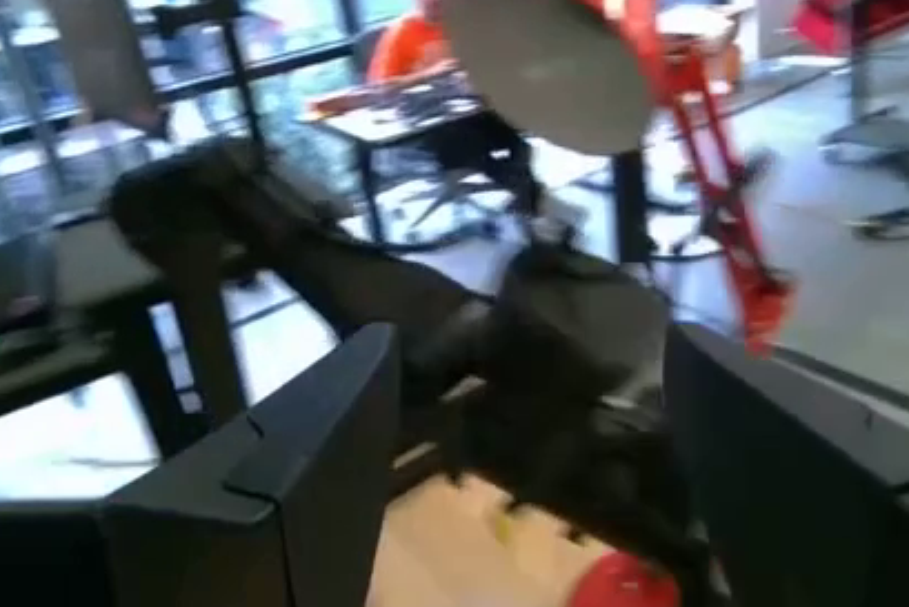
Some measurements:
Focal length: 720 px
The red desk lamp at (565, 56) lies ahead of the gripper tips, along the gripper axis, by 26.8cm.
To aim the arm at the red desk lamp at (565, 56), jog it 3.4cm right and 0.9cm up.
